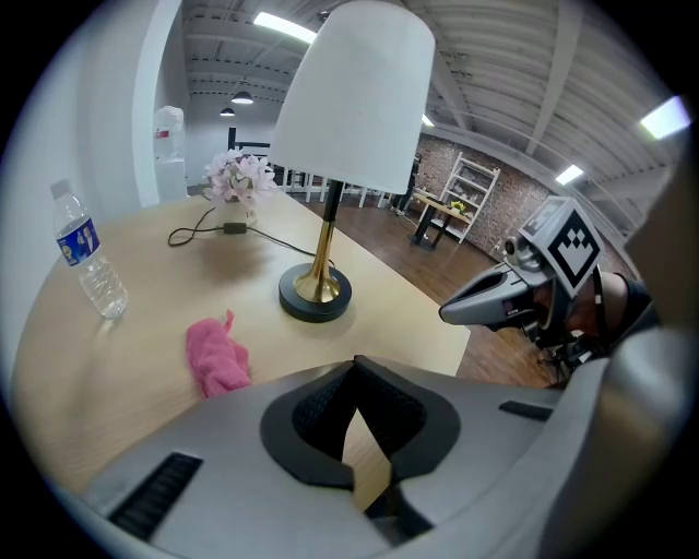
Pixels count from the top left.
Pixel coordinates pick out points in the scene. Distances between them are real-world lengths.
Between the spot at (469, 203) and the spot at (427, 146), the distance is 1.95m.
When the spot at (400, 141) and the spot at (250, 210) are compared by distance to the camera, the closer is the spot at (400, 141).
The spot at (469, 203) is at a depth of 3.29m.
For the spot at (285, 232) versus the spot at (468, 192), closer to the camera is the spot at (285, 232).
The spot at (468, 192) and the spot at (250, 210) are 4.62m apart.
